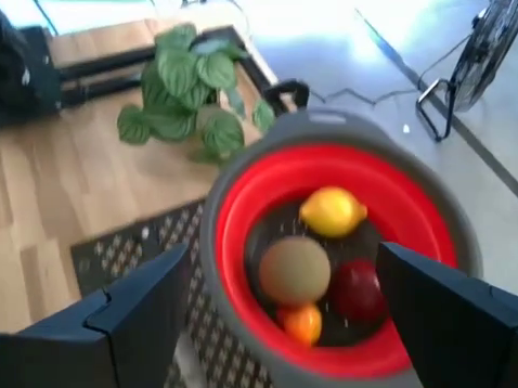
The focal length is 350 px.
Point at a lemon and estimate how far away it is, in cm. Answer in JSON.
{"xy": [333, 211], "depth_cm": 30.0}
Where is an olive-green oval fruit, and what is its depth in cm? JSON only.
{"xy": [295, 263], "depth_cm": 25.2}
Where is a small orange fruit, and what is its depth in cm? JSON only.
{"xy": [301, 319], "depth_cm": 25.3}
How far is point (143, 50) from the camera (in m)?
0.617
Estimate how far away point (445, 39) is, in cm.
221.4
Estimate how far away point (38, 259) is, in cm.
43.3
